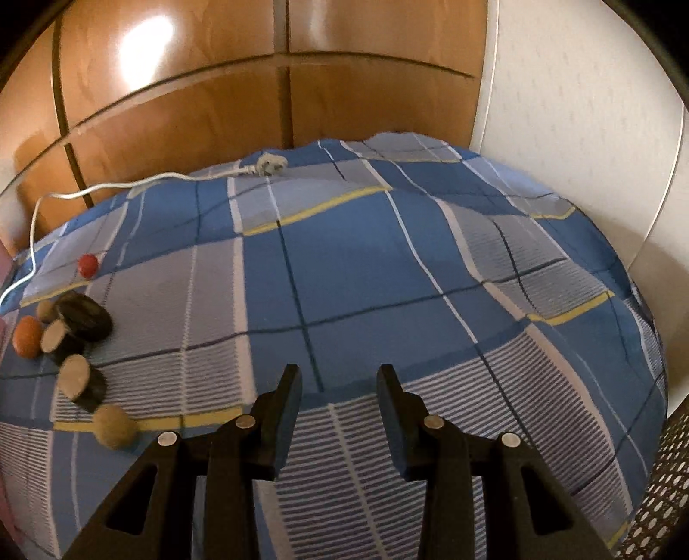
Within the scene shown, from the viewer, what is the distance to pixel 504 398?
0.122 m

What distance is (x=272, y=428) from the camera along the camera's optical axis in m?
0.073

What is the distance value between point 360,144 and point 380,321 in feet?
1.172

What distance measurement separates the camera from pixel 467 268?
0.191m

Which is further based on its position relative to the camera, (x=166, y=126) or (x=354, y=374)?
(x=166, y=126)

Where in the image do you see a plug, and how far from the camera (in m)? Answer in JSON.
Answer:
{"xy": [269, 165], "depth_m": 0.277}

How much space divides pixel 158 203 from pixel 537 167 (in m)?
0.599

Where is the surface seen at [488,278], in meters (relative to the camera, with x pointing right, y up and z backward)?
(0.117, 0.018, -0.184)

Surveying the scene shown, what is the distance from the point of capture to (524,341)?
0.137m

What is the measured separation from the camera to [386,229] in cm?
20.5

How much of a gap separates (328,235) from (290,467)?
0.552 feet

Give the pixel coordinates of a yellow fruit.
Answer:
(112, 426)

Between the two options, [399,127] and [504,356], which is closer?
[504,356]

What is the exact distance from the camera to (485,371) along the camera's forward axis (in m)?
0.134

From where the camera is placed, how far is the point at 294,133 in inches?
14.48

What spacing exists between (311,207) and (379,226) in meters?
0.062

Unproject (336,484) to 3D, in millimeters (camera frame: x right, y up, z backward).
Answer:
(-1, -81, -96)

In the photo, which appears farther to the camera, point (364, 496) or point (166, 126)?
point (166, 126)

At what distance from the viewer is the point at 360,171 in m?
0.306
